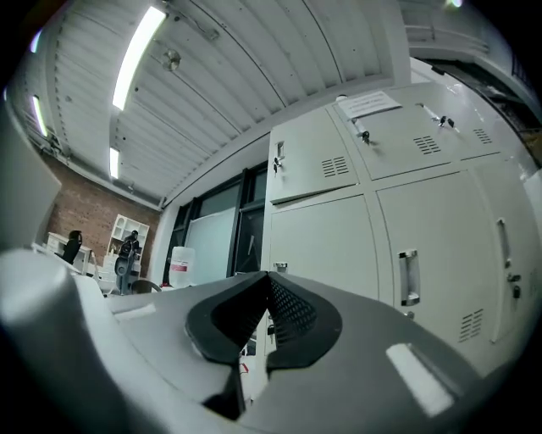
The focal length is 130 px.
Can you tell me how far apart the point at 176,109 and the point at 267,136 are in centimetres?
134.7

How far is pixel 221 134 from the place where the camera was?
5.506 ft

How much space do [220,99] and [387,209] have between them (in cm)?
191.0

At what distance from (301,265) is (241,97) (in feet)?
5.966

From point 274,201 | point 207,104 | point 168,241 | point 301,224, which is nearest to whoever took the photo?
point 301,224

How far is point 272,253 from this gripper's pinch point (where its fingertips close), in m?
0.252

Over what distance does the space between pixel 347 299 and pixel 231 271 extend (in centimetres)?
148.7

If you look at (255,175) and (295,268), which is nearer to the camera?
(295,268)

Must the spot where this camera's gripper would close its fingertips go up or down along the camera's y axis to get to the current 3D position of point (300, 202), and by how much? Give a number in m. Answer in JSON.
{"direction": "up", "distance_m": 0.087}

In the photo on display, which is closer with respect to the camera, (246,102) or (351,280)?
(351,280)

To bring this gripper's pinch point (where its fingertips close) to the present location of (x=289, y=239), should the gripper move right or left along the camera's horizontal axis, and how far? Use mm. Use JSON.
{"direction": "right", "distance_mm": 56}

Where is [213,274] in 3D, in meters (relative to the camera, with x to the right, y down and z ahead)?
(-0.799, 0.846, 1.613)

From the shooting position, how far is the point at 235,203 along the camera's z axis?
1.977 meters

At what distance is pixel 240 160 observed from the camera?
181.0 cm

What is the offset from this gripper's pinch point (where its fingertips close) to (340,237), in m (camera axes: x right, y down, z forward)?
(0.166, 0.001, 0.161)

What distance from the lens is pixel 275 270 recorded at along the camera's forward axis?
1.064ft

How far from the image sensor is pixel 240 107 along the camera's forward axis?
4.329 ft

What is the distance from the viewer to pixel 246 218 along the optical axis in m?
1.645

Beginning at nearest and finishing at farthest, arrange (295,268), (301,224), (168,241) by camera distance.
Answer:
(295,268), (301,224), (168,241)

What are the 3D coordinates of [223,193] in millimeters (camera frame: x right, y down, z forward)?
(-879, -379, 2306)

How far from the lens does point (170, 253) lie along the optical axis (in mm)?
2777

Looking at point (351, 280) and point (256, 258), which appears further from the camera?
point (256, 258)

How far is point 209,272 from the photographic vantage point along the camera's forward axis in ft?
5.495

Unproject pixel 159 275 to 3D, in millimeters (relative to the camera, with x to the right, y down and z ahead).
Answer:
(-2811, 1547, 2448)

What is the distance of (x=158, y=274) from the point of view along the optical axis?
243.8 centimetres

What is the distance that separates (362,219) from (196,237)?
258.4 centimetres

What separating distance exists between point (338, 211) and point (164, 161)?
315.8 centimetres
